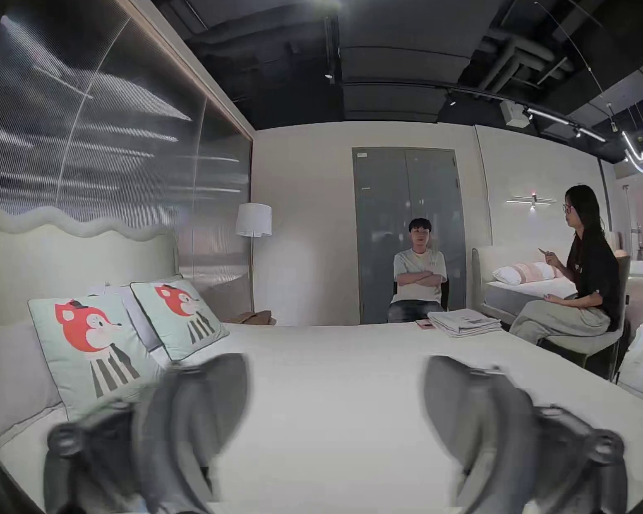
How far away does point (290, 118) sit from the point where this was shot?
The camera is separated from point (290, 118) by 2.98 meters.

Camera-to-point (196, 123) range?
Looking through the camera, point (196, 123) is about 1.75 meters away.

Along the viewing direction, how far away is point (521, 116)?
From the lens, point (521, 116) is about 2.35 meters away.

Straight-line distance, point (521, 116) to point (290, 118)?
The direct distance between point (521, 116) and point (290, 118) works out to 3.65 meters.

